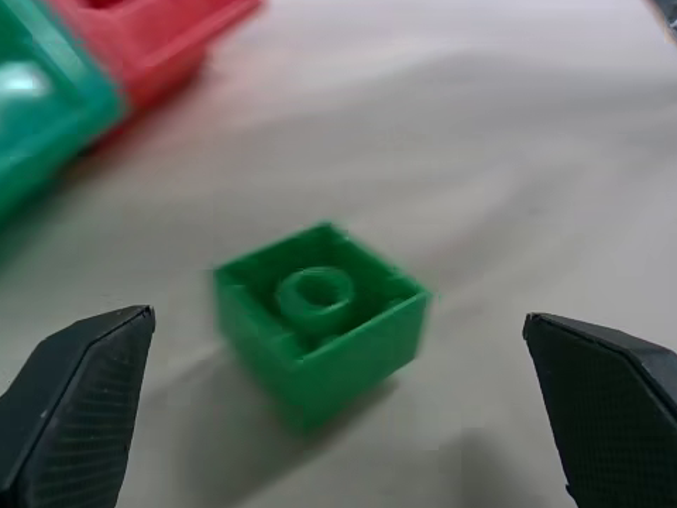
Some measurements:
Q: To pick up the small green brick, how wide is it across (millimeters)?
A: 37mm
